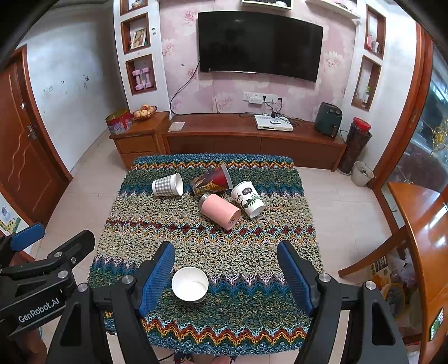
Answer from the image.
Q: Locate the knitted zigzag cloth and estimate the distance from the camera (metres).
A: (237, 252), 0.419 metres
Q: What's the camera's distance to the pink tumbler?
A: 0.433 metres
